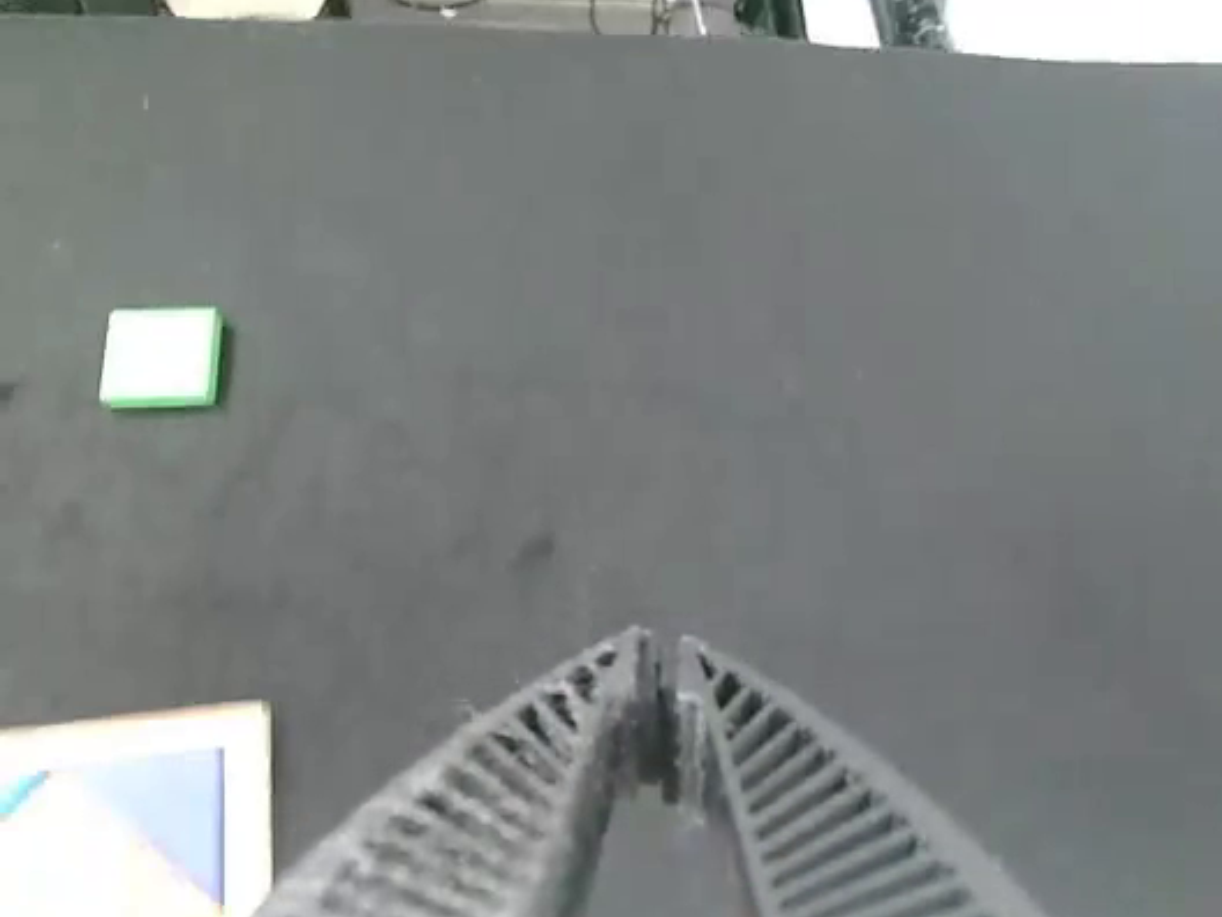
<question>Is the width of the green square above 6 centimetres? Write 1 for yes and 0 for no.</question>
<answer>0</answer>
